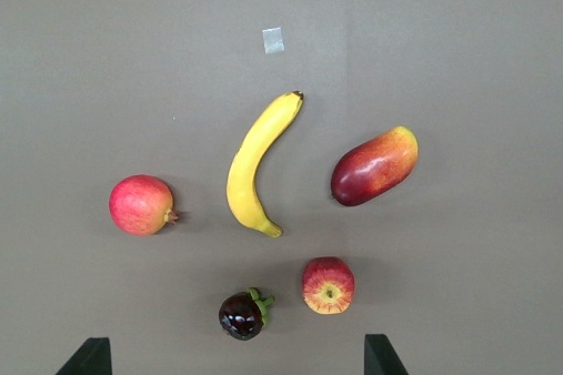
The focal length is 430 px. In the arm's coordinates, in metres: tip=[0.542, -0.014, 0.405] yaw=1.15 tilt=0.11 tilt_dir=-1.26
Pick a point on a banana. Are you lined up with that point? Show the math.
Banana: pixel (278, 117)
Spot straight below the gripper: (284, 180)
Error right in the picture ≈ -0.006 m
Error up in the picture ≈ 0.084 m
Picture right, in the arm's axes = (cos(yaw), sin(yaw)) = (cos(1.15), sin(1.15)) = (0.408, 0.913)
Picture up, in the arm's axes = (-sin(yaw), cos(yaw)) = (-0.913, 0.408)
Move = error right × picture right + error up × picture up = -0.006 × (0.408, 0.913) + 0.084 × (-0.913, 0.408) = (-0.079, 0.029) m
Target = tip + move = (0.542, -0.014) + (-0.079, 0.029) = (0.463, 0.015) m
Distance to move = √((-0.079)² + 0.029²) = 0.084 m
Lined up (within 0.02 m)? 0.084 ≥ 0.02, so no
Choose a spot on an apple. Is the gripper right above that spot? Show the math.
Apple: pixel (327, 279)
Spot straight below the gripper: (284, 180)
Error right in the picture ≈ 0.052 m
Error up in the picture ≈ -0.112 m
Picture right, in the arm's axes = (cos(yaw), sin(yaw)) = (cos(1.15), sin(1.15)) = (0.408, 0.913)
Picture up, in the arm's axes = (-sin(yaw), cos(yaw)) = (-0.913, 0.408)
Move = error right × picture right + error up × picture up = 0.052 × (0.408, 0.913) + (-0.112) × (-0.913, 0.408) = (0.123, 0.002) m
Target = tip + move = (0.542, -0.014) + (0.123, 0.002) = (0.665, -0.012) m
Distance to move = √(0.123² + 0.002²) = 0.123 m
Lined up (within 0.02 m)? 0.123 ≥ 0.02, so no
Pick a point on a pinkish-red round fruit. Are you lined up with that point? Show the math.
Pinkish-red round fruit: pixel (142, 200)
Spot straight below the gripper: (284, 180)
Error right in the picture ≈ -0.170 m
Error up in the picture ≈ -0.012 m
Picture right, in the arm's axes = (cos(yaw), sin(yaw)) = (cos(1.15), sin(1.15)) = (0.408, 0.913)
Picture up, in the arm's axes = (-sin(yaw), cos(yaw)) = (-0.913, 0.408)
Move = error right × picture right + error up × picture up = -0.170 × (0.408, 0.913) + (-0.012) × (-0.913, 0.408) = (-0.058, -0.160) m
Target = tip + move = (0.542, -0.014) + (-0.058, -0.160) = (0.484, -0.174) m
Distance to move = √((-0.058)² + (-0.160)²) = 0.170 m
Lined up (within 0.02 m)? 0.170 ≥ 0.02, so no
